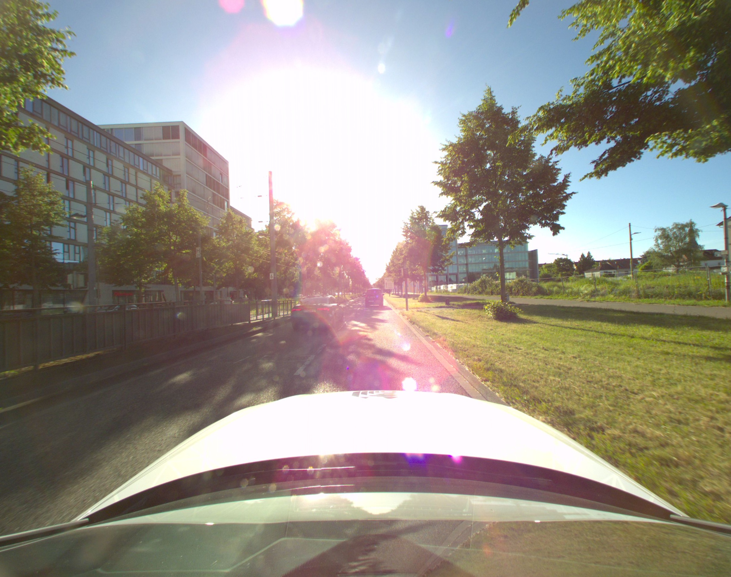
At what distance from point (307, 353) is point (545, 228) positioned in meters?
11.1

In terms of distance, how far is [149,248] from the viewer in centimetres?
2019

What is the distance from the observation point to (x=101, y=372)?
197 inches

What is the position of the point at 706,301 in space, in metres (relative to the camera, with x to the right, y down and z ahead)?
(16.91, 0.72, 13.75)

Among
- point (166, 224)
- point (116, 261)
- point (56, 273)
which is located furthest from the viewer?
point (116, 261)

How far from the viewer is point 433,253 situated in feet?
108

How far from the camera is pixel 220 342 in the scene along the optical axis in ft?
26.5

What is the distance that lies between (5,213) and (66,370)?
32151mm

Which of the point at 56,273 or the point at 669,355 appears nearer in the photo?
the point at 669,355

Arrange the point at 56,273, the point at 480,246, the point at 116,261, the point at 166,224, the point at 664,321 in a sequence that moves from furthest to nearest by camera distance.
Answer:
the point at 116,261
the point at 56,273
the point at 166,224
the point at 480,246
the point at 664,321

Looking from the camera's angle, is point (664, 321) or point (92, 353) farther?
point (664, 321)

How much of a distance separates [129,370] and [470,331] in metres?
9.01

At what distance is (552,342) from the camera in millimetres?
7569

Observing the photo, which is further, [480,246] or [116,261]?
[116,261]

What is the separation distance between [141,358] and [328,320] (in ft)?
18.1

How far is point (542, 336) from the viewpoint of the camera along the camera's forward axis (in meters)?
8.59

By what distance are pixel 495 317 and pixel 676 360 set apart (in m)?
7.17

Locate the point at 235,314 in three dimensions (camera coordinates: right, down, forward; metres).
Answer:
(-5.06, 1.03, 10.24)

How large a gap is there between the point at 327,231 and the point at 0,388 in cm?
2069

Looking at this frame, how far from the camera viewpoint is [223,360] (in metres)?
6.43

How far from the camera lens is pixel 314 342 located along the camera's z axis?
842 centimetres

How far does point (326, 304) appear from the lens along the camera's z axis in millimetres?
10590

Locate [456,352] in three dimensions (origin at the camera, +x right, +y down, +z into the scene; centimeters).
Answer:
(198, 149, 632)
